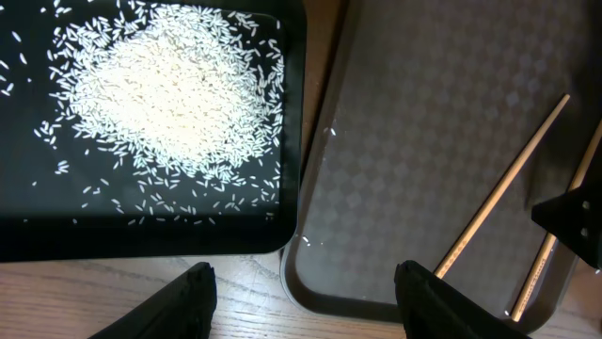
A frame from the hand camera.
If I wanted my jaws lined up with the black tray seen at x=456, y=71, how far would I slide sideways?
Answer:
134 mm right
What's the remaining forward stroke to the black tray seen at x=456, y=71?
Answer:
~206 mm
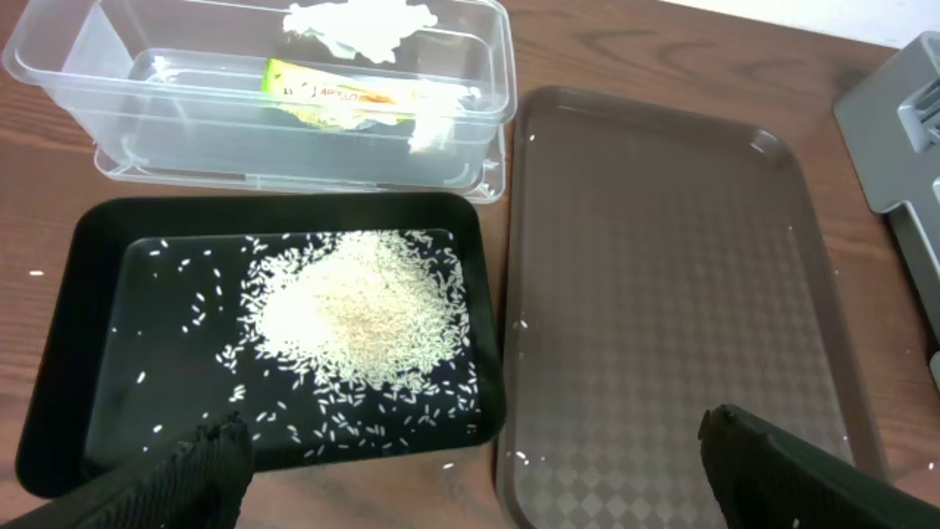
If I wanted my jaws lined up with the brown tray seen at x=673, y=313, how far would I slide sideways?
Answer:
167 mm right
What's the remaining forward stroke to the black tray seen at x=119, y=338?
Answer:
~192 mm
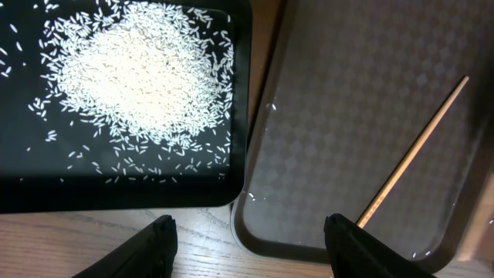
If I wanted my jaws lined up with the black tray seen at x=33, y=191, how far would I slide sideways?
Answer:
194 mm left
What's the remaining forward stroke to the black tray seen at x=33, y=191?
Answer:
~109 mm
